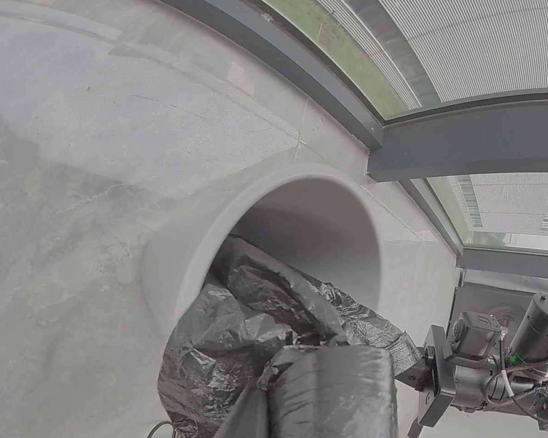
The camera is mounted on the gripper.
What's the distance to the spot at pixel [120, 174] from the camera position, in mm? No need to be exact.

292 mm, roughly.

What's the distance to the spot at pixel [99, 419] from the camera position, in mm? No need to be exact.

226 mm, roughly.

What's the distance to the spot at pixel [208, 128] from the camera position, in mm? No need to be exact.

376 mm, roughly.

What's the distance to the spot at pixel [266, 164] from the camera position, in mm? No need to be exact.

448 mm, roughly.

What's the distance to the spot at pixel [139, 122] from the camera position, in mm? No need to be exact.

310 mm, roughly.

What's the distance to the spot at pixel [372, 104] from the camera position, in mm? No need to be exact.

603 mm, roughly.

